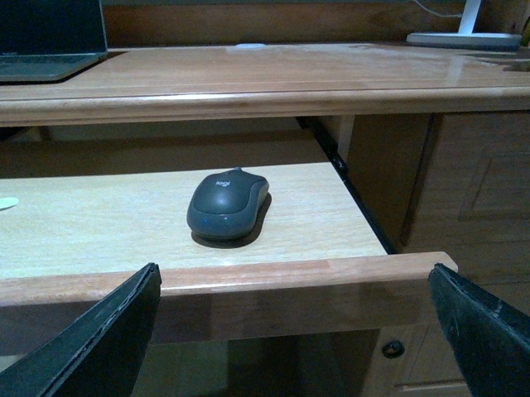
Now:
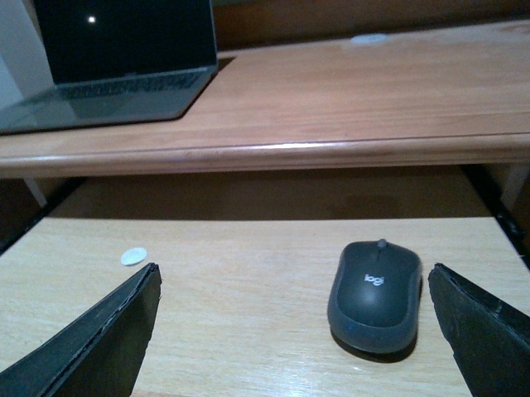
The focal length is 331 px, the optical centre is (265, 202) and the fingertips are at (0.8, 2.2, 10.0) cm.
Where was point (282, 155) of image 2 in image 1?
[156, 105]
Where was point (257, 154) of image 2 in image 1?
[132, 104]
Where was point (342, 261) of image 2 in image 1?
[201, 182]
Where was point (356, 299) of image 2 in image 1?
[207, 197]
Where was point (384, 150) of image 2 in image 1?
[240, 101]
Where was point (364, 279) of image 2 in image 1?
[215, 184]
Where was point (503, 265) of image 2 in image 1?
[330, 187]
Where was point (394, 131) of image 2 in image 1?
[250, 89]
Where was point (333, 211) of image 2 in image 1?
[206, 164]
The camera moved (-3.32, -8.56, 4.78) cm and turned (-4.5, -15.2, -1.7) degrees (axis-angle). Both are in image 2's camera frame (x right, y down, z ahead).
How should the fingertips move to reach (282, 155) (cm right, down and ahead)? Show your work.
Same point in image 1: (156, 105)
Lens distortion: small
Corrected for the turn = (156, 105) rotated by (4.5, 15.2, 1.7) degrees = (249, 80)
Disparity in y = 80 - 155 = -75 px
Pixels from centre = 80 - 202 = -122 px
Depth = (focal length * move down - pixels from centre * move ahead) / disparity = (331 * (-8.56) - (-122) * 4.78) / (-75) = (-2833.36 - (-583.16)) / (-75) = -2250.2 / (-75) = 30.0 cm
Right of the camera = (x - centre x) * depth / focal length = (282 - 265) * 30.0 / 331 = 1.5 cm
Down from the camera = (y - centre y) * depth / focal length = (155 - 202) * 30.0 / 331 = -4.3 cm
Offset = (right, down, depth) - fingertips = (1.5, -4.3, 30.0) - (0.8, 2.2, 10.0) = (0.7, -6.5, 20.0) cm
Between the fingers? no
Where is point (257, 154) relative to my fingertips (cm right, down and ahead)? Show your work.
Same point in image 1: (132, 104)
Lens distortion: small
Corrected for the turn = (132, 104) rotated by (4.5, 15.2, 1.7) degrees = (227, 80)
Disparity in y = 80 - 154 = -74 px
Pixels from centre = 80 - 202 = -122 px
Depth = (focal length * move down - pixels from centre * move ahead) / disparity = (331 * (-8.56) - (-122) * 4.78) / (-74) = (-2833.36 - (-583.16)) / (-74) = -2250.2 / (-74) = 30.4 cm
Right of the camera = (x - centre x) * depth / focal length = (257 - 265) * 30.4 / 331 = -0.7 cm
Down from the camera = (y - centre y) * depth / focal length = (154 - 202) * 30.4 / 331 = -4.4 cm
Offset = (right, down, depth) - fingertips = (-0.7, -4.4, 30.4) - (0.8, 2.2, 10.0) = (-1.5, -6.6, 20.4) cm
Between the fingers? no
